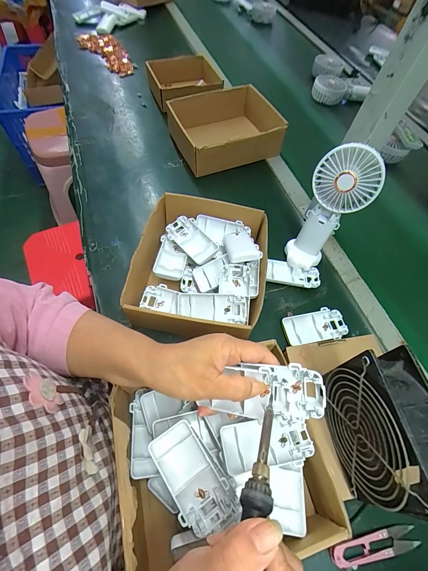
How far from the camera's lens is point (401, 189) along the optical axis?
2.203ft

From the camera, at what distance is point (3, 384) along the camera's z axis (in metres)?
0.209

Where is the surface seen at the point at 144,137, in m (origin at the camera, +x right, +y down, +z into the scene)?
(-0.160, -0.343, 0.624)

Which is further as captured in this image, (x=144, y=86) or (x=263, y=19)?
(x=263, y=19)

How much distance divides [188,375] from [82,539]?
0.145 meters

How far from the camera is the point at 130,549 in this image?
0.766 feet

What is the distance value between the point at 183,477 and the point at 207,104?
708 millimetres

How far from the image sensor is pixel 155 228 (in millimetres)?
435

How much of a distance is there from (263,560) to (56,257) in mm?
838

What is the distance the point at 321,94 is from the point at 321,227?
1.768ft

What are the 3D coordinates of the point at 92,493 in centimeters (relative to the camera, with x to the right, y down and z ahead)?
(-10.6, 18.1, 23.6)

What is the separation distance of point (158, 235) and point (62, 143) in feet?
2.939

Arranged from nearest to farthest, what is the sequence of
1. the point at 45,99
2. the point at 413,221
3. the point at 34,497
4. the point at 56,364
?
the point at 34,497, the point at 56,364, the point at 413,221, the point at 45,99

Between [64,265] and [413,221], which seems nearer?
[413,221]

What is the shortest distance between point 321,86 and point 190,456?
900mm

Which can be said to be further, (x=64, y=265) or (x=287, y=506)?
(x=64, y=265)

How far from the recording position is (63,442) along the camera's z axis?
229mm

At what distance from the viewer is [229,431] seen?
287 millimetres

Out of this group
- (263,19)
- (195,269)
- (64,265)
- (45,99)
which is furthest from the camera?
(45,99)

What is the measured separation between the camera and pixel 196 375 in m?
0.240

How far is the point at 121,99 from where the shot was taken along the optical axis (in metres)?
0.698

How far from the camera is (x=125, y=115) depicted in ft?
2.175

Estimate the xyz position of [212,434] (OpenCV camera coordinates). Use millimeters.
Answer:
(-2, 160, 290)
